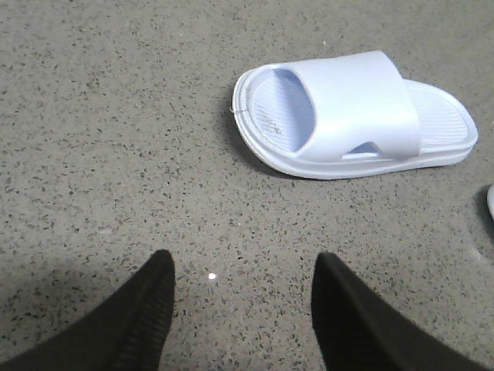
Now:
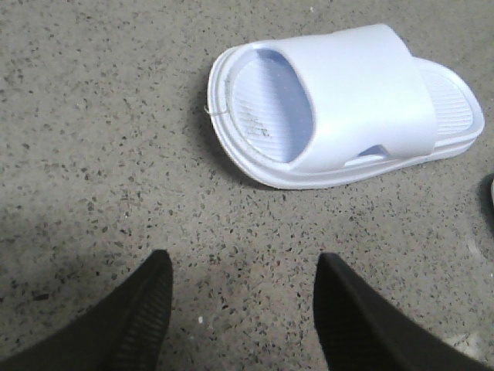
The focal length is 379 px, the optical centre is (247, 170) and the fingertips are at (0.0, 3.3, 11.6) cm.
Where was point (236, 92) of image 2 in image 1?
[255, 99]
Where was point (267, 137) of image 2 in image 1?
[279, 134]
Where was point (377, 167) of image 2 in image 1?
[374, 165]
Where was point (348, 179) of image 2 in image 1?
[348, 173]
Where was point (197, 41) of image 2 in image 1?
[227, 64]
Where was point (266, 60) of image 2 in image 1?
[282, 79]
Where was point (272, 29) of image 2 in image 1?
[289, 57]
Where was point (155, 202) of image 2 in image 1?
[189, 177]
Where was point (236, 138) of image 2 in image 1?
[253, 129]
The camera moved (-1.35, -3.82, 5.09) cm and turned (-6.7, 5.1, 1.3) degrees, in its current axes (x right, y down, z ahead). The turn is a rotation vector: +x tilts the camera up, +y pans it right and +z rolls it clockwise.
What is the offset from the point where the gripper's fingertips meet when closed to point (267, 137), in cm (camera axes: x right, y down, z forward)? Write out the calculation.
Same point in image 1: (279, 134)
Lens distortion: small
Corrected for the turn = (279, 134) rotated by (6.7, -5.1, -1.3) degrees = (244, 88)
Parallax in y = 88 - 137 = -49 px
Pixels from centre = 88 - 170 = -82 px
Depth = (focal length · move down - pixels from centre · move ahead) / parallax = (379 · (-3.82) - (-82) · 5.09) / (-49) = (-1447.78 - (-417.38)) / (-49) = -1030.4 / (-49) = 21.0 cm
Right of the camera = (x - centre x) · depth / focal length = (267 - 247) · 21.0 / 379 = 1.1 cm
Down from the camera = (y - centre y) · depth / focal length = (137 - 170) · 21.0 / 379 = -1.8 cm
Offset = (right, down, depth) - fingertips = (1.1, -1.8, 21.0) - (0.0, 3.3, 11.6) = (1.1, -5.1, 9.4) cm
Between the fingers? no
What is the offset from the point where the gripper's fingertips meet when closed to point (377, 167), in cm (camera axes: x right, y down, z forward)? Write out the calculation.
Same point in image 1: (374, 165)
Lens distortion: small
Corrected for the turn = (374, 165) rotated by (6.7, -5.1, -1.3) degrees = (338, 119)
Parallax in y = 119 - 167 = -48 px
Pixels from centre = 119 - 170 = -51 px
Depth = (focal length · move down - pixels from centre · move ahead) / parallax = (379 · (-3.82) - (-51) · 5.09) / (-48) = (-1447.78 - (-259.59)) / (-48) = -1188.19 / (-48) = 24.8 cm
Right of the camera = (x - centre x) · depth / focal length = (377 - 247) · 24.8 / 379 = 8.5 cm
Down from the camera = (y - centre y) · depth / focal length = (167 - 170) · 24.8 / 379 = -0.2 cm
Offset = (right, down, depth) - fingertips = (8.5, -0.2, 24.8) - (0.0, 3.3, 11.6) = (8.5, -3.5, 13.2) cm
Between the fingers? no
